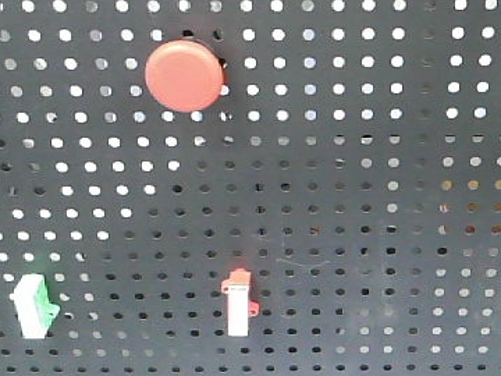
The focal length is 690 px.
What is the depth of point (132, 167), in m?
0.394
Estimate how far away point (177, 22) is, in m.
0.356
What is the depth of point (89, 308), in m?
0.441
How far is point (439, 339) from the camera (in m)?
0.456
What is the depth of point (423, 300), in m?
0.440
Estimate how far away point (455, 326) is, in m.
0.450
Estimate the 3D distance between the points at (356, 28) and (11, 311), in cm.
29.2
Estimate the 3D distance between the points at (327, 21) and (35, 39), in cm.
15.5
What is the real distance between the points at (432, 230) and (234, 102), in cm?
14.2
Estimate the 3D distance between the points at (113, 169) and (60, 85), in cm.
5.6
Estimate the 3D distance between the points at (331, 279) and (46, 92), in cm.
20.1
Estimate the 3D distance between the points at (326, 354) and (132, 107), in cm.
21.0
